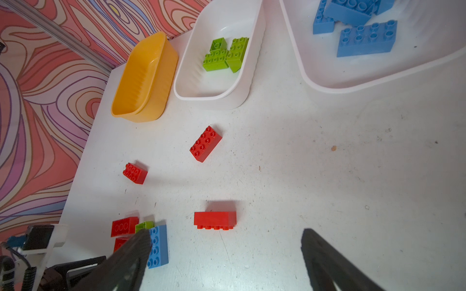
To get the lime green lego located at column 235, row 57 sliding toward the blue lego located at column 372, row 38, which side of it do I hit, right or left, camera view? Left
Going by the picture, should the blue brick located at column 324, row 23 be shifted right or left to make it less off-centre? Left
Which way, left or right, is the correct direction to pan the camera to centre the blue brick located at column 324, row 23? Right
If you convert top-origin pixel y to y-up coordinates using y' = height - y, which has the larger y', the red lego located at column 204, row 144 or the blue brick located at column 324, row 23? The blue brick
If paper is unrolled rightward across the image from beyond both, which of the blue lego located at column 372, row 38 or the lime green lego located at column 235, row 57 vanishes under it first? The lime green lego
